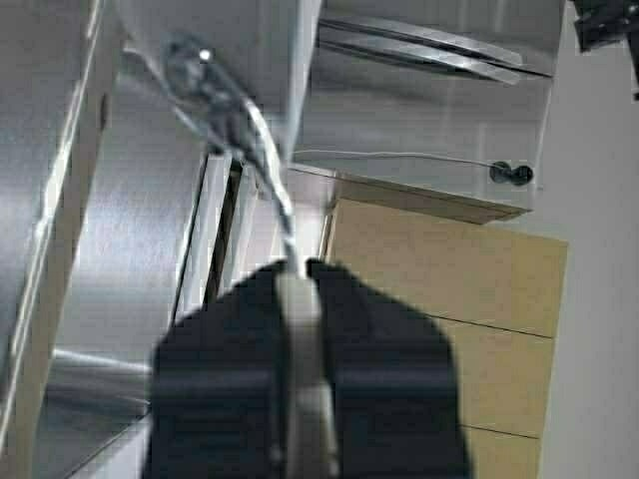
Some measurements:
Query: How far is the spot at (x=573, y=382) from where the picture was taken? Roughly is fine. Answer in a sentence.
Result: I'd say 2.8m.
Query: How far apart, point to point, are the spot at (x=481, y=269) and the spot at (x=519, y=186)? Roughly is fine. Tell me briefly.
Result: About 0.5m apart.
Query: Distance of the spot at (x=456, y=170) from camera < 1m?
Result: No.
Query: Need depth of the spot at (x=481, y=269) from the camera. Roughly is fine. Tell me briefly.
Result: 2.6m, roughly.
